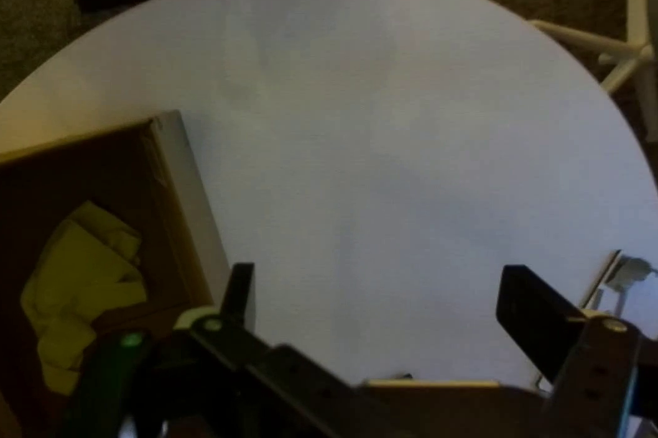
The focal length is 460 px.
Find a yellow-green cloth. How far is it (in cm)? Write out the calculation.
Location: (84, 281)
Edges: (38, 342), (130, 227)
Size in pixels = √((130 - 38)² + (342 - 227)²) = 147 px
Actual size ≈ 22.9 cm
Depth = focal length × actual size / size in pixels = 460 × 22.9 / 147 = 71.7 cm
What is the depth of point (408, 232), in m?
0.76
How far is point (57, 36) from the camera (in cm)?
133.8
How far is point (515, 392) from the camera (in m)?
0.10
